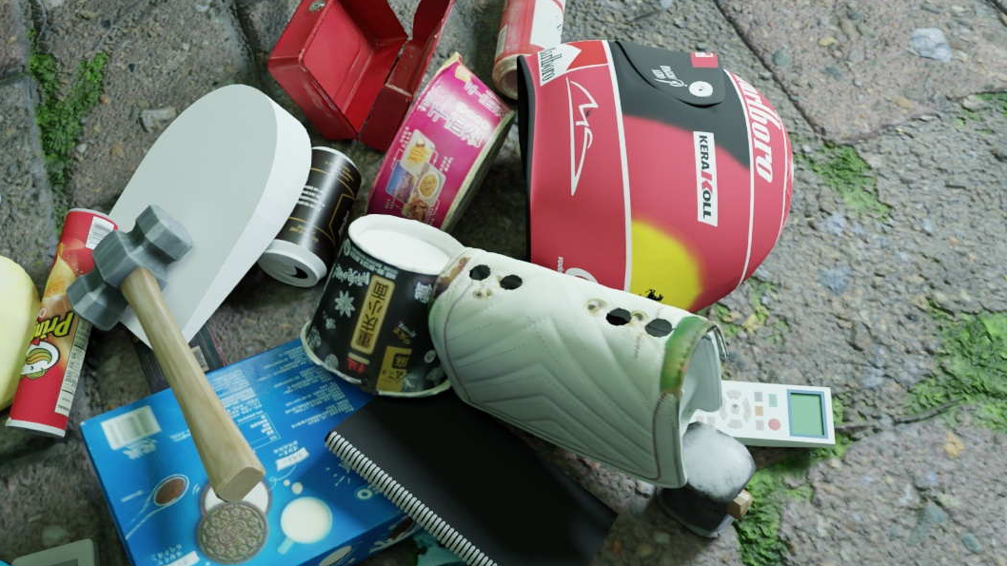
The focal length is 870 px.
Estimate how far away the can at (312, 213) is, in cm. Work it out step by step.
Edges: (344, 154), (283, 283)
Physical span across the view ~ 14.1 cm
Span in pixels = sqrt((344 - 283)**2 + (283 - 154)**2) = 143 px
Depth = focal length * physical span / span in pixels = 870 * 14.1 / 143 = 85.8 cm
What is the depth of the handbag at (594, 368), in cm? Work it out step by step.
Edges: (433, 296), (722, 404)
Physical span across the view ~ 22.5 cm
Span in pixels = sqrt((722 - 433)**2 + (404 - 296)**2) = 309 px
Depth = focal length * physical span / span in pixels = 870 * 22.5 / 309 = 63.3 cm
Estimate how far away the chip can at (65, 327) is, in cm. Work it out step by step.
Edges: (95, 210), (32, 433)
Physical span across the view ~ 22.1 cm
Span in pixels = sqrt((95 - 32)**2 + (433 - 210)**2) = 232 px
Depth = focal length * physical span / span in pixels = 870 * 22.1 / 232 = 82.9 cm
